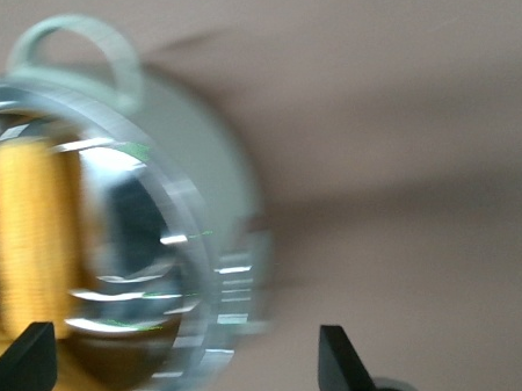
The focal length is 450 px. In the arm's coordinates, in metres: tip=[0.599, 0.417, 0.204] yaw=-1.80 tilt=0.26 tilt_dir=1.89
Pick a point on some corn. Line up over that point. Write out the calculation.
Corn: pixel (30, 193)
Where the gripper would land: (261, 184)
Gap right in the picture ≈ -0.113 m
Gap up in the picture ≈ 0.026 m
Picture right, in the arm's axes = (cos(yaw), sin(yaw)) = (cos(-1.80), sin(-1.80)) = (-0.227, -0.974)
Picture up, in the arm's axes = (-sin(yaw), cos(yaw)) = (0.974, -0.227)
Move = gap right × picture right + gap up × picture up = -0.113 × (-0.227, -0.974) + 0.026 × (0.974, -0.227) = (0.051, 0.104) m
Goal = tip + move = (0.599, 0.417) + (0.051, 0.104) = (0.650, 0.521) m
Distance to move = √(0.051² + 0.104²) = 0.116 m
Lined up before the move (within 0.02 m)? 0.116 ≥ 0.02, so no
